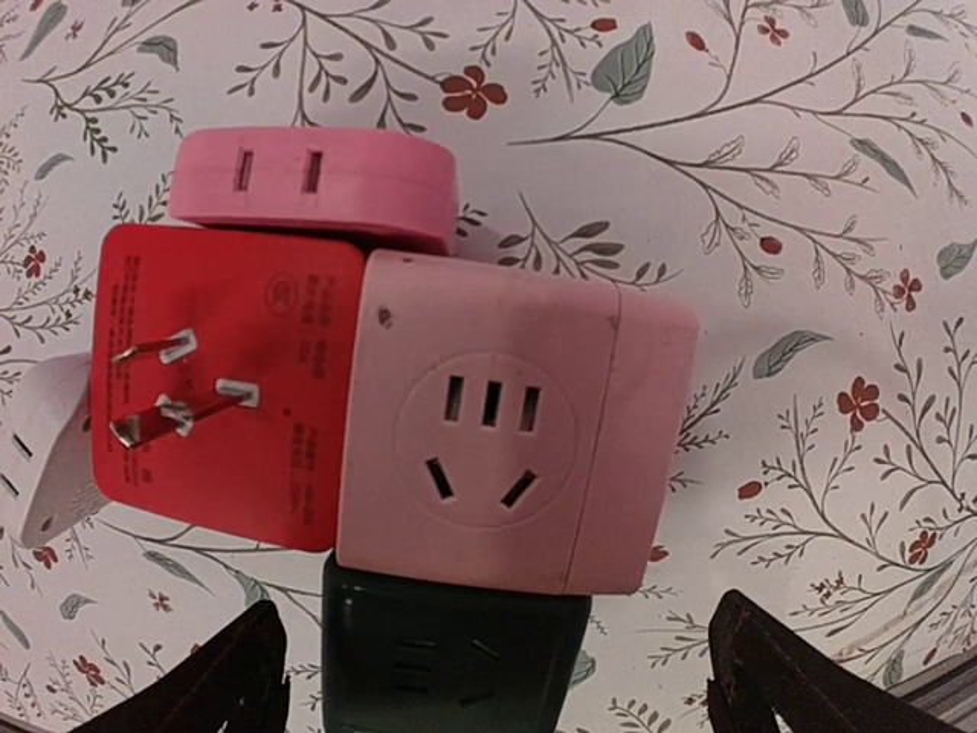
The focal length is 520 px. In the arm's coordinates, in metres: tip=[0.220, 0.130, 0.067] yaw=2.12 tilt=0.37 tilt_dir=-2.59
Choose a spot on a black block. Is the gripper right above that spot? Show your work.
Black block: pixel (422, 657)
Where the gripper would land: (496, 631)
Error right in the picture ≈ -0.014 m
Error up in the picture ≈ -0.006 m
Picture right, in the arm's axes = (cos(yaw), sin(yaw)) = (cos(2.12), sin(2.12)) = (-0.522, 0.853)
Picture up, in the arm's axes = (-sin(yaw), cos(yaw)) = (-0.853, -0.522)
Move = error right · picture right + error up · picture up = -0.014 · (-0.522, 0.853) + (-0.006) · (-0.853, -0.522) = (0.012, -0.009) m
Goal = tip + move = (0.220, 0.130) + (0.012, -0.009) = (0.232, 0.121) m
Distance to move = √(0.012² + (-0.009)²) = 0.015 m
Lined up (within 0.02 m)? 0.015 < 0.02, so yes
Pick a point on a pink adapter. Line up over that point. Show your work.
Pink adapter: pixel (516, 397)
Where the gripper would land: (496, 631)
Error right in the picture ≈ 0.005 m
Error up in the picture ≈ 0.048 m
Picture right, in the arm's axes = (cos(yaw), sin(yaw)) = (cos(2.12), sin(2.12)) = (-0.522, 0.853)
Picture up, in the arm's axes = (-sin(yaw), cos(yaw)) = (-0.853, -0.522)
Move = error right · picture right + error up · picture up = 0.005 · (-0.522, 0.853) + 0.048 · (-0.853, -0.522) = (-0.044, -0.021) m
Goal = tip + move = (0.220, 0.130) + (-0.044, -0.021) = (0.176, 0.109) m
Distance to move = √((-0.044)² + (-0.021)²) = 0.049 m
Lined up before the move (within 0.02 m)? 0.049 ≥ 0.02, so no
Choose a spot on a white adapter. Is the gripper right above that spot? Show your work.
White adapter: pixel (49, 492)
Where the gripper would land: (496, 631)
Error right in the picture ≈ -0.098 m
Error up in the picture ≈ 0.027 m
Picture right, in the arm's axes = (cos(yaw), sin(yaw)) = (cos(2.12), sin(2.12)) = (-0.522, 0.853)
Picture up, in the arm's axes = (-sin(yaw), cos(yaw)) = (-0.853, -0.522)
Move = error right · picture right + error up · picture up = -0.098 · (-0.522, 0.853) + 0.027 · (-0.853, -0.522) = (0.028, -0.098) m
Goal = tip + move = (0.220, 0.130) + (0.028, -0.098) = (0.248, 0.032) m
Distance to move = √(0.028² + (-0.098)²) = 0.102 m
Lined up (within 0.02 m)? 0.102 ≥ 0.02, so no
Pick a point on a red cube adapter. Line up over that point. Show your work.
Red cube adapter: pixel (232, 324)
Where the gripper would land: (496, 631)
Error right in the picture ≈ -0.046 m
Error up in the picture ≈ 0.061 m
Picture right, in the arm's axes = (cos(yaw), sin(yaw)) = (cos(2.12), sin(2.12)) = (-0.522, 0.853)
Picture up, in the arm's axes = (-sin(yaw), cos(yaw)) = (-0.853, -0.522)
Move = error right · picture right + error up · picture up = -0.046 · (-0.522, 0.853) + 0.061 · (-0.853, -0.522) = (-0.028, -0.071) m
Goal = tip + move = (0.220, 0.130) + (-0.028, -0.071) = (0.192, 0.059) m
Distance to move = √((-0.028)² + (-0.071)²) = 0.076 m
Lined up before the move (within 0.02 m)? 0.076 ≥ 0.02, so no
